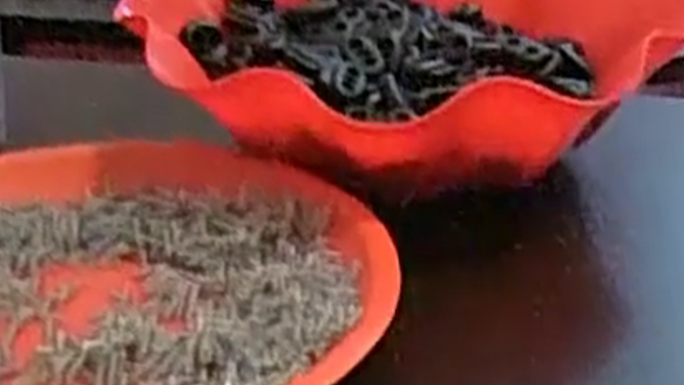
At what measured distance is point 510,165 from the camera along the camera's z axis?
0.439m

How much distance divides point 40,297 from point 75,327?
1.9 centimetres

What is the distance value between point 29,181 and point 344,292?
0.501ft

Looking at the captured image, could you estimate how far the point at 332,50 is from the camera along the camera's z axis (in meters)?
0.474

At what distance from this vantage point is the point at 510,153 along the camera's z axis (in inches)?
16.94

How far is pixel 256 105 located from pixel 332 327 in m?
0.103

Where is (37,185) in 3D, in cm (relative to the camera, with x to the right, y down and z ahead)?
(-11.4, -0.3, 46.8)

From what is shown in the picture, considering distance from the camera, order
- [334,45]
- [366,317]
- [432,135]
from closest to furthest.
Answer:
[366,317] → [432,135] → [334,45]

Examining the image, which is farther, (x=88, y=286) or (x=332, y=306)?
(x=88, y=286)

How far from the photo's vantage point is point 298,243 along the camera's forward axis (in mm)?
417

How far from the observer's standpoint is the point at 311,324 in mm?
361

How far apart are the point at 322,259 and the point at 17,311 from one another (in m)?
0.100

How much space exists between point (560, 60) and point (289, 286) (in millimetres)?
176

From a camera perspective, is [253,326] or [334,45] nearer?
[253,326]

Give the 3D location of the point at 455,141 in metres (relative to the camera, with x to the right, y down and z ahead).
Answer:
(0.040, -0.018, 0.418)

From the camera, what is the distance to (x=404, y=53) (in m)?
0.478

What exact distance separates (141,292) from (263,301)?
0.170 feet

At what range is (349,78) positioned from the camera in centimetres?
45.9

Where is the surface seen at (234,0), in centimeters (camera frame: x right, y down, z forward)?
(-4.8, -8.7, 55.4)

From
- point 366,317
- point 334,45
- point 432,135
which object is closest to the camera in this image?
point 366,317

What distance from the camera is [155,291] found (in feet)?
1.366

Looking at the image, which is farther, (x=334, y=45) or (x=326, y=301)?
(x=334, y=45)

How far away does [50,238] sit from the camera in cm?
44.1
